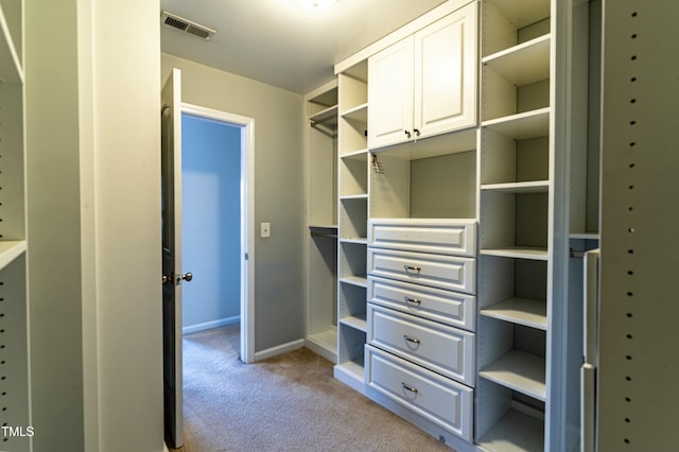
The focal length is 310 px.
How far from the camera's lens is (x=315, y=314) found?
10.2 feet

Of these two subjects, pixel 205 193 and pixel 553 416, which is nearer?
pixel 553 416

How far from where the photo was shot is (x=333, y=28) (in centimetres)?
196

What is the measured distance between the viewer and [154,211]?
1.49 m

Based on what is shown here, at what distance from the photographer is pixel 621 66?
479 mm

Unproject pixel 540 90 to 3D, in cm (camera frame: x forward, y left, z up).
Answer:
(177, -114, 77)

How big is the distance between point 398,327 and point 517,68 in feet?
5.32

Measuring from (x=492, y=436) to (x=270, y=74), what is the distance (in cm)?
295

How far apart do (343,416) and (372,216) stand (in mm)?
1329

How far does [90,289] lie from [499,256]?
6.24 ft

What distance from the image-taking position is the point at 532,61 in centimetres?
158

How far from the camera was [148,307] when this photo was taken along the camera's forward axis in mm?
1479

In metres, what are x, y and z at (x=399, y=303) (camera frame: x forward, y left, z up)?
(1.98, -0.38, -0.50)

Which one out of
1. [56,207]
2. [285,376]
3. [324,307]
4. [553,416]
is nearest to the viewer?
[56,207]

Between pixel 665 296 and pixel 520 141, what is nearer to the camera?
pixel 665 296

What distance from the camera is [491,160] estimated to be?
1691mm

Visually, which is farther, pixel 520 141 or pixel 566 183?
pixel 520 141

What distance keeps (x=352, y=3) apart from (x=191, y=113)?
143 centimetres

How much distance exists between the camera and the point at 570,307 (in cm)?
137

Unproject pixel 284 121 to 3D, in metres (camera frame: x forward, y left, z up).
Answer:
(2.92, 0.51, 0.98)

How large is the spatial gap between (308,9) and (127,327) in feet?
6.23

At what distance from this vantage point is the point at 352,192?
251cm

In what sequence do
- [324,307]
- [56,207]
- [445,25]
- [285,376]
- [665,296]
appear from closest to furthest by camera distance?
[665,296], [56,207], [445,25], [285,376], [324,307]
